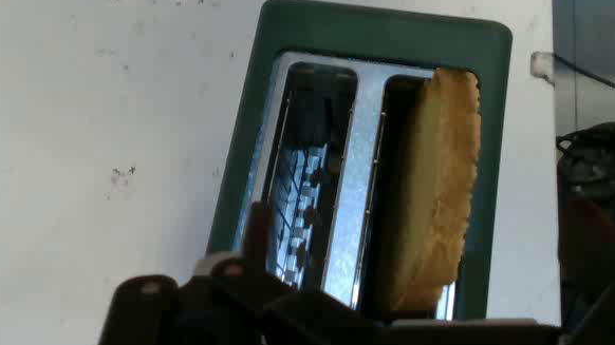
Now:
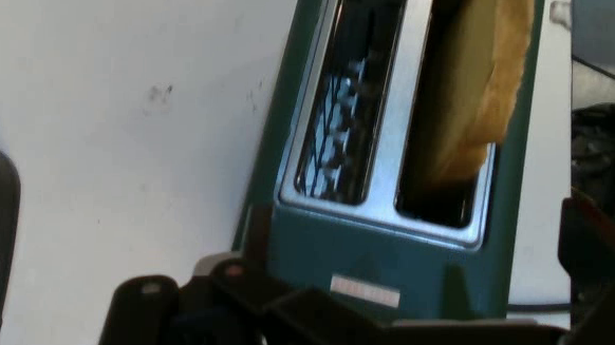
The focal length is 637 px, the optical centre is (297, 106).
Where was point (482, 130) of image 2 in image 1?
[430, 273]
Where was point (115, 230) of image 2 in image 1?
[78, 328]
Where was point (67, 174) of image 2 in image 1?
[26, 268]
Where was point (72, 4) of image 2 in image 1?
[28, 81]
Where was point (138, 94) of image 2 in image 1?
[99, 176]
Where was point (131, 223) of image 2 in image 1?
[94, 319]
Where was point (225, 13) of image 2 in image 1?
[188, 82]
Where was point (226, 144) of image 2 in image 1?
[192, 227]
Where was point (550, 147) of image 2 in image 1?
[535, 216]
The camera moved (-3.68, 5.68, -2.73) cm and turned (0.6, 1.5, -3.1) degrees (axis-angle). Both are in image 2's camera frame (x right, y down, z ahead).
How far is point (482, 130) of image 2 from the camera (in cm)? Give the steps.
In image 1: (430, 273)
Lens distortion: small
Without the rotation = (430, 273) rotated by (-0.6, -1.5, 3.1) degrees = (404, 286)
Parallax in y = 286 − 130 = 156 px
Pixels from centre = 286 − 106 = 180 px
Depth = (focal length × move down − pixels from centre × move ahead) / parallax = (637 × 5.68 − 180 × (-2.73)) / 156 = (3618.16 − (-491.4)) / 156 = 4109.56 / 156 = 26.3 cm
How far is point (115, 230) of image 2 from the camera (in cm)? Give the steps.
In image 1: (78, 328)
Lens distortion: small
Without the rotation = (78, 328) rotated by (-0.6, -1.5, 3.1) degrees = (46, 325)
Parallax in y = 325 − 230 = 95 px
Pixels from centre = 325 − 106 = 219 px
Depth = (focal length × move down − pixels from centre × move ahead) / parallax = (637 × 5.68 − 219 × (-2.73)) / 95 = (3618.16 − (-597.87)) / 95 = 4216.03 / 95 = 44.4 cm
